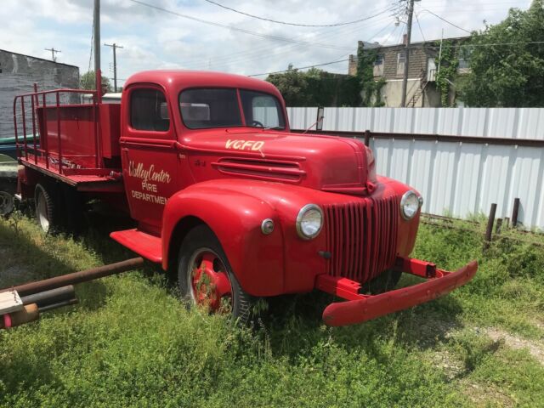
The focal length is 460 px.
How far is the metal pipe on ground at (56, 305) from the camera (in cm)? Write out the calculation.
Endpoints: (39, 310), (77, 300)
Physical span ≈ 24.4 cm
Span in pixels = sqrt((77 - 39)^2 + (310 - 300)^2) = 39 px
Depth = focal length * physical span / span in pixels = 460 * 24.4 / 39 = 287.8 cm
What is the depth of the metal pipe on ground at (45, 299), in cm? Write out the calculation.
Endpoints: (23, 305), (75, 293)
Physical span ≈ 32.1 cm
Span in pixels = sqrt((75 - 23)^2 + (305 - 293)^2) = 53 px
Depth = focal length * physical span / span in pixels = 460 * 32.1 / 53 = 278.6 cm
